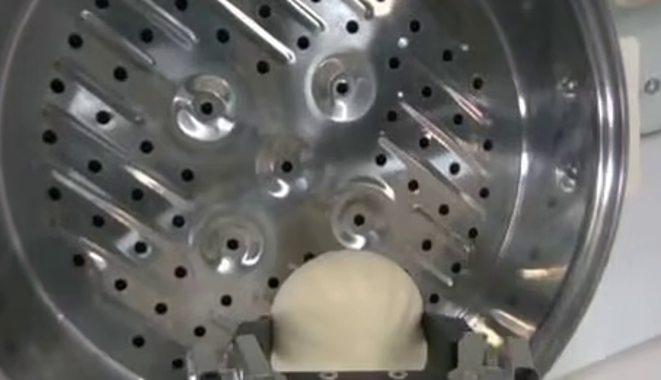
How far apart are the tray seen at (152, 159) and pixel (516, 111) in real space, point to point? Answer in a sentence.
Taking depth into account, the tray seen at (152, 159) and pixel (516, 111) are 202 mm apart.

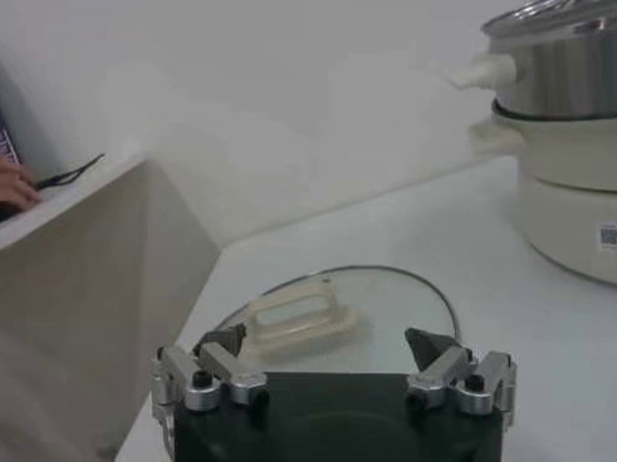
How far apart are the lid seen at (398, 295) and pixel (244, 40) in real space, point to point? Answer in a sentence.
Taking depth into account, the lid seen at (398, 295) and pixel (244, 40) are 434 mm apart.

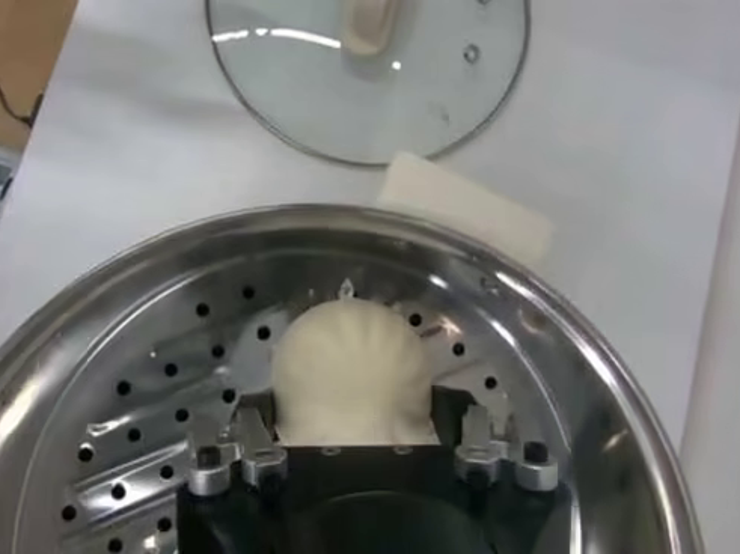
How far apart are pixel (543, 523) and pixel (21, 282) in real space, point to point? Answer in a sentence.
Taking depth into account, pixel (543, 523) and pixel (21, 282) are 403 mm apart.

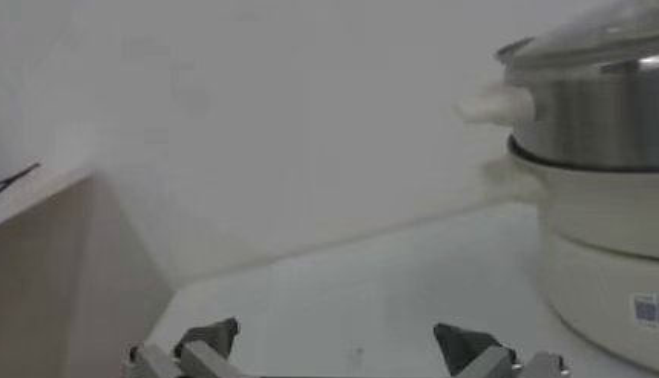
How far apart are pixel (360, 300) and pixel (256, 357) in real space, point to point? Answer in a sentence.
Taking depth into account, pixel (360, 300) and pixel (256, 357) are 124 mm apart.

